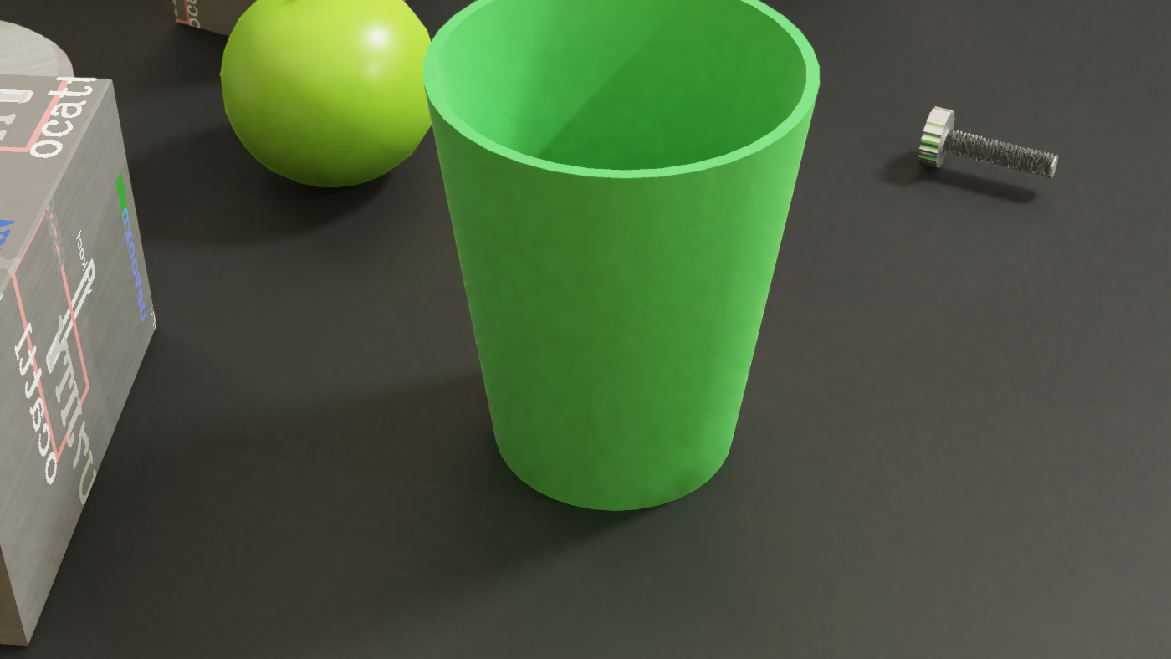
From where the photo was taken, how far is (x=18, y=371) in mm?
426

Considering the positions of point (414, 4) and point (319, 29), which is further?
point (414, 4)

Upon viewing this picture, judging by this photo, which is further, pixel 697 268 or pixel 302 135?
pixel 302 135

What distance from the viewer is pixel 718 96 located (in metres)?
0.473

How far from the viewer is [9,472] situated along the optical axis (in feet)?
1.390

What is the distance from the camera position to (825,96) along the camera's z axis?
634 mm

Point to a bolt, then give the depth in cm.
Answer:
[977, 147], 58.9 cm

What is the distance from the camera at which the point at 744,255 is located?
0.429 meters

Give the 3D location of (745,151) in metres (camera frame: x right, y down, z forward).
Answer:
(0.035, -0.039, 0.405)

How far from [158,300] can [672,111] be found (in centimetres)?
16.7

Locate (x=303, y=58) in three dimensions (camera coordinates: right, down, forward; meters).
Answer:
(-0.083, -0.080, 0.548)

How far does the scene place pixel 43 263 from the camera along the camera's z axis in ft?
1.438

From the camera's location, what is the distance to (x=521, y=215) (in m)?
0.413

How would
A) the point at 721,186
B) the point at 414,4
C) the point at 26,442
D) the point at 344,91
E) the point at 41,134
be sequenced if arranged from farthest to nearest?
the point at 414,4
the point at 344,91
the point at 41,134
the point at 26,442
the point at 721,186

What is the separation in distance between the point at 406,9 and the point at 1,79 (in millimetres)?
137

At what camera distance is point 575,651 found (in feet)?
1.451

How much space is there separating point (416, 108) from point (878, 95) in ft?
0.547

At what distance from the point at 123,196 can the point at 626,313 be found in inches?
6.07
